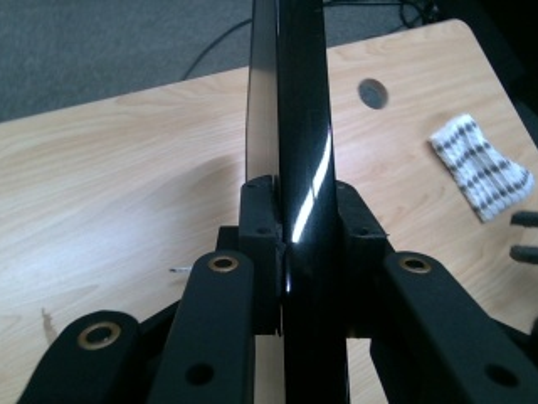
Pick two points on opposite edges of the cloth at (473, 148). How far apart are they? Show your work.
Real size ≈ 14.5 cm
Edge pixels: (453, 118), (511, 205)
Size in the image = √((511 − 453)² + (205 − 118)²) = 105 px
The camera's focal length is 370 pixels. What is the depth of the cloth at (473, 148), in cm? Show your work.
Depth = focal length × real size / size in the image = 370 × 14.5 / 105 = 51.1 cm
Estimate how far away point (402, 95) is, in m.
0.54
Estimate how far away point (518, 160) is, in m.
0.57
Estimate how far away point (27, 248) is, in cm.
35.9
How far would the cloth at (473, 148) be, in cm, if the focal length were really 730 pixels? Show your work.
Depth = focal length × real size / size in the image = 730 × 14.5 / 105 = 100.8 cm
